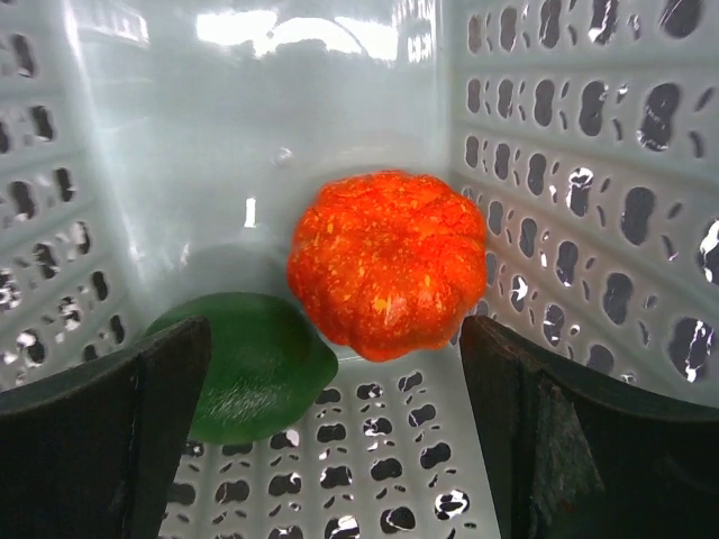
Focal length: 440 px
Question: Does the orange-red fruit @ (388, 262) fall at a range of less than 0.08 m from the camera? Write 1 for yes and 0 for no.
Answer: 0

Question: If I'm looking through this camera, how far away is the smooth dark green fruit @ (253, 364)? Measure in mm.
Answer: Approximately 179 mm.

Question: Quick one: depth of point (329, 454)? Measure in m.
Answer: Approximately 0.199 m.

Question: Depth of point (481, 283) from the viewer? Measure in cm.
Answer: Approximately 17.3 cm.

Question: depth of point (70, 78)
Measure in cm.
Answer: Approximately 16.3 cm.

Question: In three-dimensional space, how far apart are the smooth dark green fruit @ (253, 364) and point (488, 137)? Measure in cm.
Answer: Approximately 13.1 cm.

